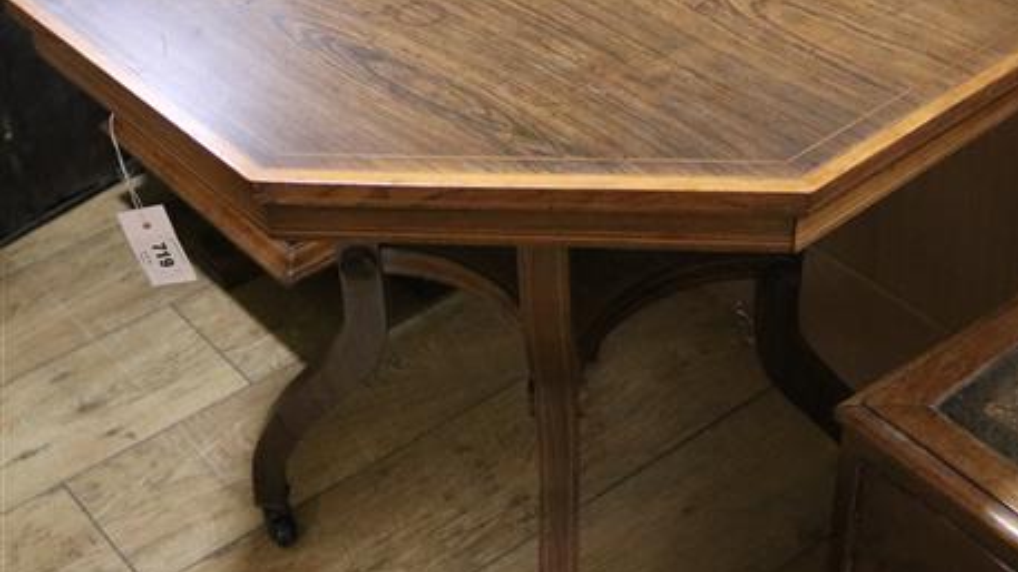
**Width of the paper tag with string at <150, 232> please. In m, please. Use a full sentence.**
The paper tag with string at <150, 232> is approximately 0.043 m in width.

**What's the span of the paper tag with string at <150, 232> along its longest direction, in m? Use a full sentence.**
The length of the paper tag with string at <150, 232> is about 0.166 m.

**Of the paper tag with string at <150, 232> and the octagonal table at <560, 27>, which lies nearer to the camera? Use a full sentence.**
Of the paper tag with string at <150, 232> and the octagonal table at <560, 27>, the shallower in depth is the octagonal table.

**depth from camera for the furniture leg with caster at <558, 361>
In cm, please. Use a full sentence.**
In camera coordinates, the furniture leg with caster at <558, 361> has a depth of 204.1 cm.

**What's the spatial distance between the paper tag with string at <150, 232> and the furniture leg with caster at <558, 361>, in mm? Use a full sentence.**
The 3D distance between the paper tag with string at <150, 232> and the furniture leg with caster at <558, 361> comes to 466 mm.

